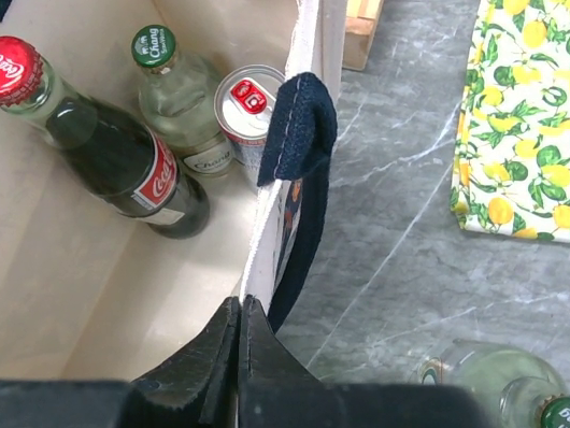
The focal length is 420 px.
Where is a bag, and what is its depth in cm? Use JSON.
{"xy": [31, 282], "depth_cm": 29.1}
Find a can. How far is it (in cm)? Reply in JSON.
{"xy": [246, 94], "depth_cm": 27.1}
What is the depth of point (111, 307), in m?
0.40
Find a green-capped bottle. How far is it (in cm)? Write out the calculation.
Location: (180, 83)
Endpoints: (141, 108), (213, 95)
Apparent size = sqrt((213 - 141)**2 + (108 - 95)**2) = 73 px
Actual size ~ 5.0 cm
Distance from the camera = focal length * actual size / apparent size = 420 * 5.0 / 73 = 28.8 cm
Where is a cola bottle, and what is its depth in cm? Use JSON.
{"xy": [125, 166], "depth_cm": 24.2}
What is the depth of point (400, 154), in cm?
38.8
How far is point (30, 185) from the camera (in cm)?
25.5
